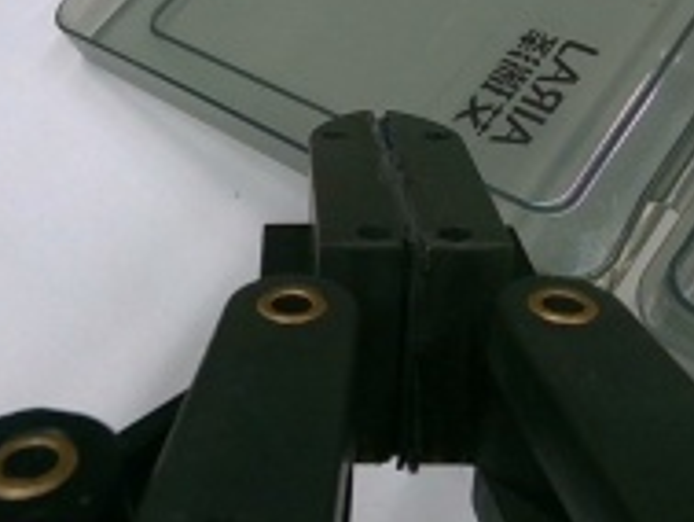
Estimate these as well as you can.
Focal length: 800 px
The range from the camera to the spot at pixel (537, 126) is 16 cm.
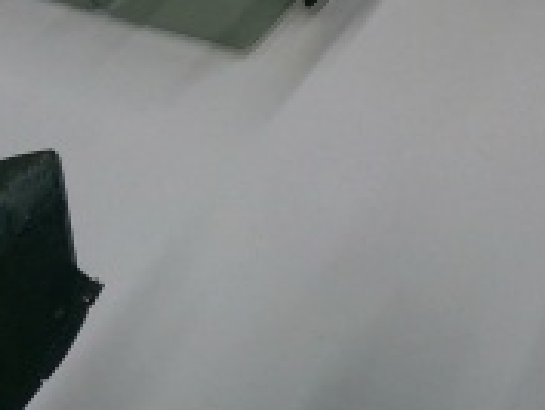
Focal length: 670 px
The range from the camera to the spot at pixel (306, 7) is 21 cm.
